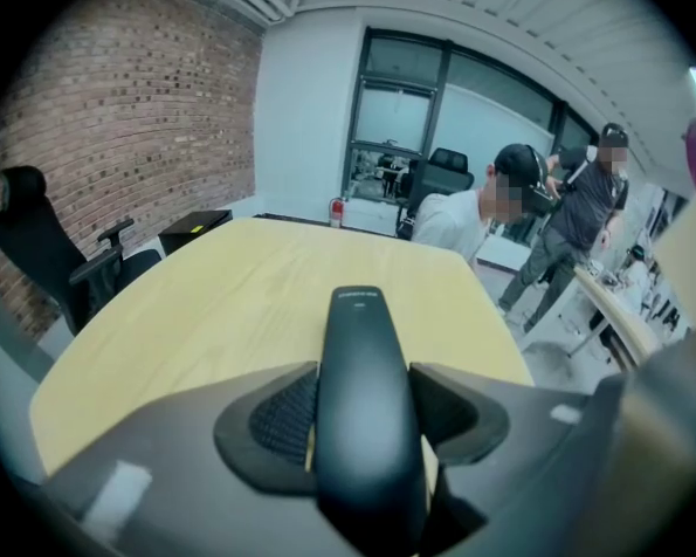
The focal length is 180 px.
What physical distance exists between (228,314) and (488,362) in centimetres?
29.8

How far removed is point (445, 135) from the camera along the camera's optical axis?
4.940ft

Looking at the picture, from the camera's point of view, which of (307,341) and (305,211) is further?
(305,211)

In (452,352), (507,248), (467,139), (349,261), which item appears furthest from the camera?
(507,248)

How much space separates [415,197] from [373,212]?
0.532m

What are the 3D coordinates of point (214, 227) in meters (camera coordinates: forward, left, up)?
(0.997, 0.886, 0.333)

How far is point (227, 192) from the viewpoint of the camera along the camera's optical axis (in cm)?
167.6

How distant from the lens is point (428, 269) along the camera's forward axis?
304mm

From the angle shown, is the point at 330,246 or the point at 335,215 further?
the point at 335,215

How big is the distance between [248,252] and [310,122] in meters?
2.053

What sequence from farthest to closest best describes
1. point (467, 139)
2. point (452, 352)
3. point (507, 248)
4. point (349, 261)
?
point (507, 248)
point (467, 139)
point (349, 261)
point (452, 352)

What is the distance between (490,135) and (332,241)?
252.1cm

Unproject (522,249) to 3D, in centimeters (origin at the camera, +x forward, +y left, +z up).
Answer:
(179.5, -243.0, 40.3)

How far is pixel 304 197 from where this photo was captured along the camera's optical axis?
2.043m

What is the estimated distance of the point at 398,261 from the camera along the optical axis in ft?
1.039

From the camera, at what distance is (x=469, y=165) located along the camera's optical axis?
1614 millimetres

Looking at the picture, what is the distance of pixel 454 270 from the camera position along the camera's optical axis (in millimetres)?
314

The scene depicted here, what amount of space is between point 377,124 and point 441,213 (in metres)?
1.954

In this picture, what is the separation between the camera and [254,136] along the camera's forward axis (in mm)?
1670

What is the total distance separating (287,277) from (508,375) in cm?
30.4

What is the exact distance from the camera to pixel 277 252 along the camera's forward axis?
1.009ft

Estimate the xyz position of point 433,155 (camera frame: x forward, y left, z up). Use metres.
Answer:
(1.324, -0.779, 1.154)

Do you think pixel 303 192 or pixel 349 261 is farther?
pixel 303 192
